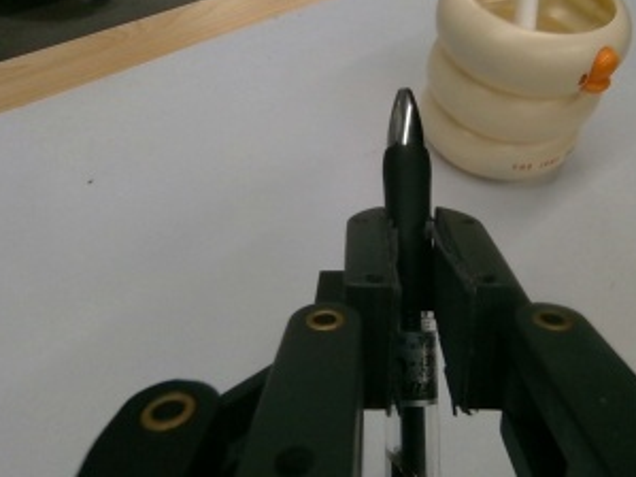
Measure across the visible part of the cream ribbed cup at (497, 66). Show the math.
Actual span: about 9.5 cm
Endpoints: (431, 55), (609, 86)
Span in the image = sqrt((609 - 431)^2 + (86 - 55)^2) = 181 px
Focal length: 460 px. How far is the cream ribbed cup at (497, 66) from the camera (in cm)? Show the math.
Distance from the camera = focal length * actual span / span in the image = 460 * 9.5 / 181 = 24.1 cm
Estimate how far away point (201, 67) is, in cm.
35.0
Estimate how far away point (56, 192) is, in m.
0.28
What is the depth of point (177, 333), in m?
0.23
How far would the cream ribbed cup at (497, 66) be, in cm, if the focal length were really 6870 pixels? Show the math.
Distance from the camera = focal length * actual span / span in the image = 6870 * 9.5 / 181 = 360.6 cm
